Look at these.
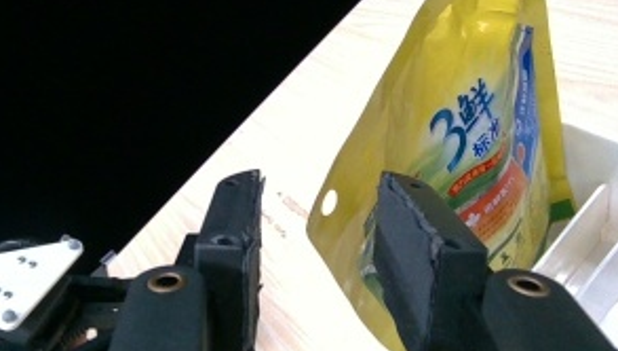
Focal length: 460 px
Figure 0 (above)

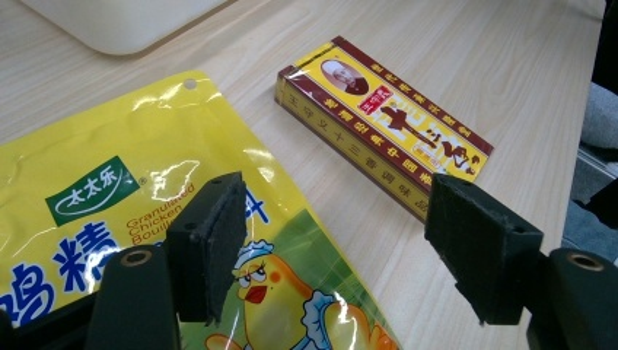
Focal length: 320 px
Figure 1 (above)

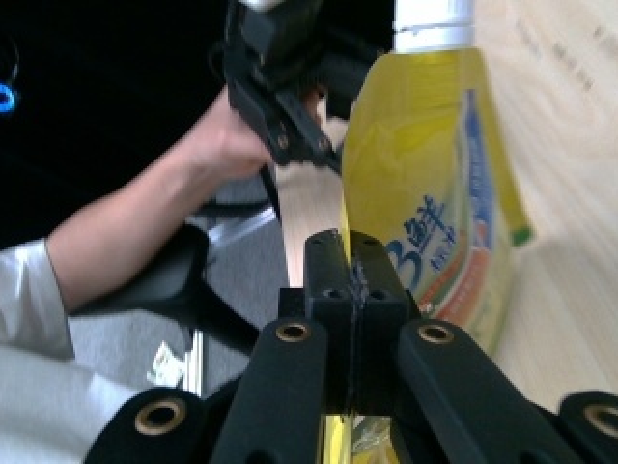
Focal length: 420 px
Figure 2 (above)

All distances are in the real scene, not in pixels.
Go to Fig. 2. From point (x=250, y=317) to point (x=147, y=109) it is 26.6 inches.
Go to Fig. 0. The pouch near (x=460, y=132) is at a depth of 6.8 inches.
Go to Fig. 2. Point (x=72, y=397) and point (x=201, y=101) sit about 35.3 inches from each other.
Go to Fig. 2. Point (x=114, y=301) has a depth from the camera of 18.4 inches.
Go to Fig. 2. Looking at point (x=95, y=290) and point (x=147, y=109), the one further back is point (x=147, y=109).
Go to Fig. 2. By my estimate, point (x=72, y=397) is 16.3 inches from the camera.
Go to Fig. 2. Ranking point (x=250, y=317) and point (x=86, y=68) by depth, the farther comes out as point (x=250, y=317).
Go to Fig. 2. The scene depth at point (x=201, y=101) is 44.9 inches.
